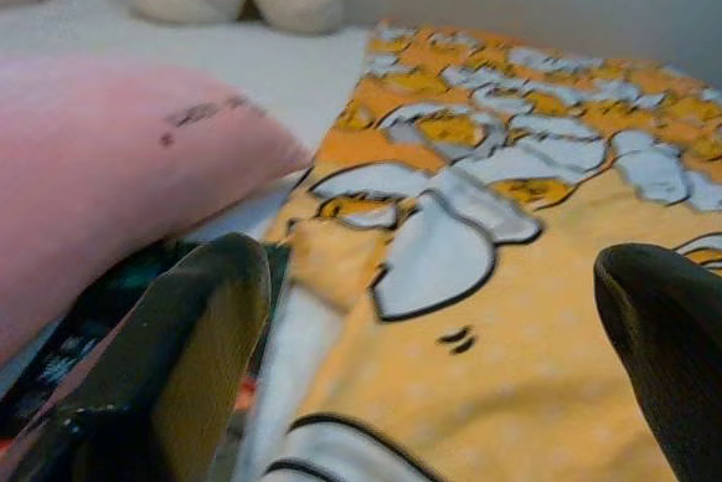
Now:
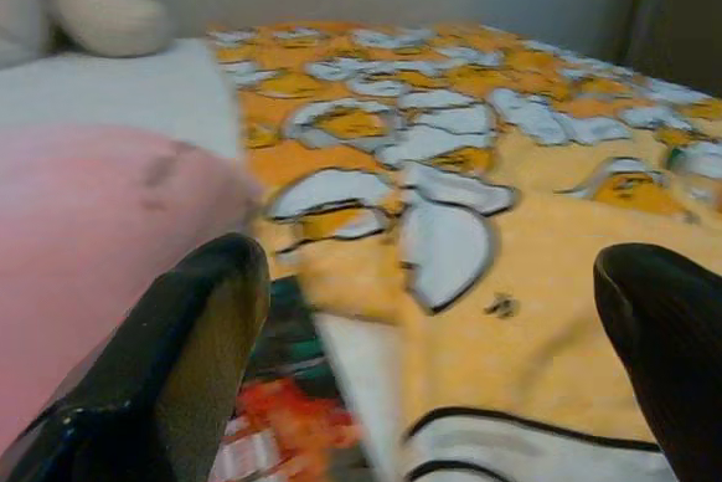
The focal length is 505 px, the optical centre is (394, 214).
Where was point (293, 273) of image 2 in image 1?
[287, 243]
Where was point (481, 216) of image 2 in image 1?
[492, 244]
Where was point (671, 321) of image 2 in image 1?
on the gripper
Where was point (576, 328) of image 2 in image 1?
[530, 391]
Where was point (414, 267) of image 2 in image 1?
[387, 269]
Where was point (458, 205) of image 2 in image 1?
[474, 225]
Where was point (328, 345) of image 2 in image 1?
[277, 315]
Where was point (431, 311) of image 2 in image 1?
[381, 318]
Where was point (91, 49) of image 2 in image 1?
[267, 21]
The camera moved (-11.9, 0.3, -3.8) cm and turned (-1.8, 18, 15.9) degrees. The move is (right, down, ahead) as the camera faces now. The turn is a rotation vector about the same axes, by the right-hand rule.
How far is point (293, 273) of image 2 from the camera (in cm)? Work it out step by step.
Same point in image 1: (287, 243)
Lens distortion: small
Without the rotation = (287, 243) rotated by (1.8, -18, -15.9) degrees = (118, 285)
Disparity in x = 118 − 293 = -175 px
Pixels from centre = 118 − 394 = -276 px
Depth = (focal length × move right − pixels from centre × move ahead) / disparity = (505 × (-11.9) − (-276) × (-3.8)) / (-175) = (-6009.5 − 1048.8) / (-175) = -7058.3 / (-175) = 40.3 cm
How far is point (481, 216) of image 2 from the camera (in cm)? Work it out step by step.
Same point in image 1: (492, 244)
Lens distortion: small
Without the rotation = (492, 244) rotated by (1.8, -18, -15.9) degrees = (336, 222)
Disparity in x = 336 − 481 = -145 px
Pixels from centre = 336 − 394 = -58 px
Depth = (focal length × move right − pixels from centre × move ahead) / disparity = (505 × (-11.9) − (-58) × (-3.8)) / (-145) = (-6009.5 − 220.4) / (-145) = -6229.9 / (-145) = 43.0 cm
